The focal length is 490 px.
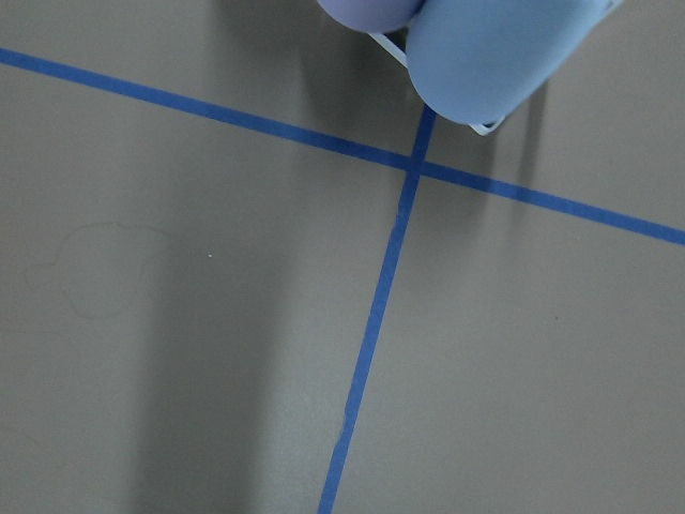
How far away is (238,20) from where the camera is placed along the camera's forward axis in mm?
343

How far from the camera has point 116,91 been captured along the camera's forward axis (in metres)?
0.344

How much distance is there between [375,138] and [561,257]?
0.159 m

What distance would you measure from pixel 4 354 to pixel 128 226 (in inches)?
5.09

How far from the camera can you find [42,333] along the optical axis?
35.2cm

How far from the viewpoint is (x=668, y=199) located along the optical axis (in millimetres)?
355

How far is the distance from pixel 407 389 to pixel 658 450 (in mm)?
193

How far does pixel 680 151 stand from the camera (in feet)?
1.157

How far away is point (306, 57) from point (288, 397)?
242 mm

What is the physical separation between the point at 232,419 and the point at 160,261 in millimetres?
125

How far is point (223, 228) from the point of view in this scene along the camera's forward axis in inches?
13.79

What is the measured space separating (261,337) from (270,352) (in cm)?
1.2

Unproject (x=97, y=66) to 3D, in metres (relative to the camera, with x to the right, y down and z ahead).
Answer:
(-0.170, -0.131, 0.343)

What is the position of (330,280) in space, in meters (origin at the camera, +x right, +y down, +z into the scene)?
(-0.009, 0.018, 0.353)

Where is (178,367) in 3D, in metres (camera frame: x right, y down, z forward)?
(-0.118, 0.081, 0.355)

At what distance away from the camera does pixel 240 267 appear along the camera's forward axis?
35.2 centimetres

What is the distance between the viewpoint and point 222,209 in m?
0.349

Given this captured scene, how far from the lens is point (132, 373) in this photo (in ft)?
1.162
